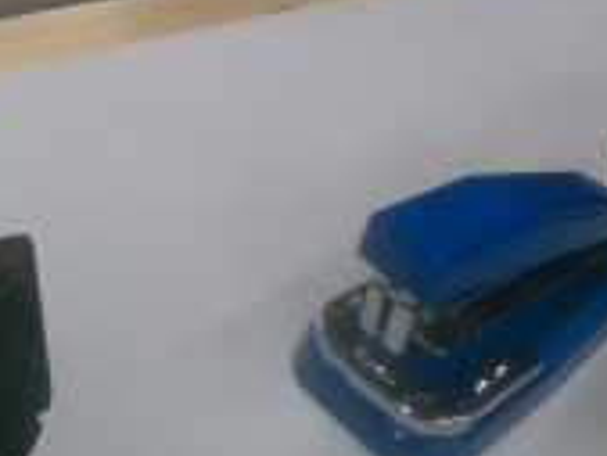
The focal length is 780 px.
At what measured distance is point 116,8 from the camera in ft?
1.524

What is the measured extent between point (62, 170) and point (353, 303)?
130mm

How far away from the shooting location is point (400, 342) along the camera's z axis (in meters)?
0.195

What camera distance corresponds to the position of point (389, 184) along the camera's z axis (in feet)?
1.012

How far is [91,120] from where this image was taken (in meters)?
0.322

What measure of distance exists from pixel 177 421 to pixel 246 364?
0.027m

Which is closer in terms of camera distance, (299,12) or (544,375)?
(544,375)

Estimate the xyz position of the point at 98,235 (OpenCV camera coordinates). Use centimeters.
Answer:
(-6.8, 0.2, 26.3)

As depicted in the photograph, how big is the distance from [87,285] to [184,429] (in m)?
0.063

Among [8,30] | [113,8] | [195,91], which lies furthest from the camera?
[113,8]

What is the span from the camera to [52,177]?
0.939 ft

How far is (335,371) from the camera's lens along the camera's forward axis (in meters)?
0.211

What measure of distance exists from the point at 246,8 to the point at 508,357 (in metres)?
0.336

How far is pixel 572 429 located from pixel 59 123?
0.222m

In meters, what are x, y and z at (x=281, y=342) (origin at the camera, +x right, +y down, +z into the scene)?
(-0.006, 0.034, 0.232)

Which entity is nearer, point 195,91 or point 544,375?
point 544,375

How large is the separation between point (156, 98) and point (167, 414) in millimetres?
173

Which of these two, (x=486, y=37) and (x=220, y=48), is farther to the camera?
(x=486, y=37)

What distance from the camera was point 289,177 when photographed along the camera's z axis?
30.3 centimetres

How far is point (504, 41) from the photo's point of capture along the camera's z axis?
1.460 feet

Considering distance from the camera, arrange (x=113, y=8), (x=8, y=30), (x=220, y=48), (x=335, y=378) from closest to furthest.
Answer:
(x=335, y=378) < (x=220, y=48) < (x=8, y=30) < (x=113, y=8)

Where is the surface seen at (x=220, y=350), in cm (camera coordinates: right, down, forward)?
(-2.4, 3.5, 22.8)

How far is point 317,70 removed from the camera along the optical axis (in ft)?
1.259
